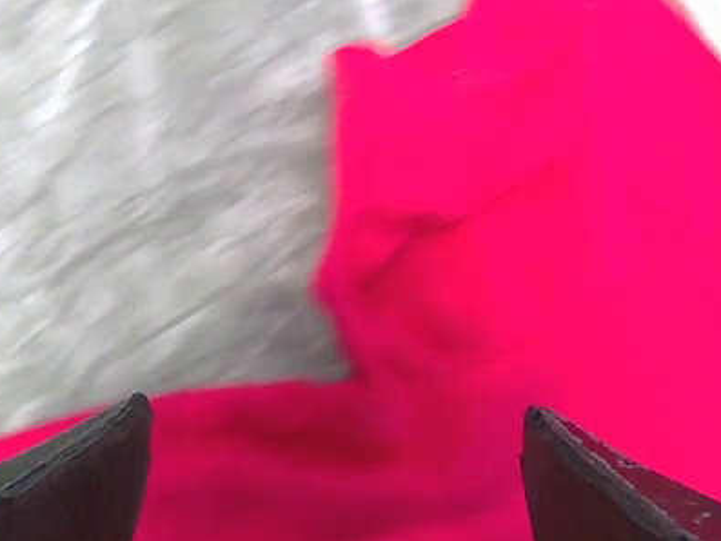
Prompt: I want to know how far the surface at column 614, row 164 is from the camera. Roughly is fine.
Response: 24 cm

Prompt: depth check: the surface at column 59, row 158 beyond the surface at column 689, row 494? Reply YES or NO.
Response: YES

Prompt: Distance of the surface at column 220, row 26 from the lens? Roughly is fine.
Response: 22 cm

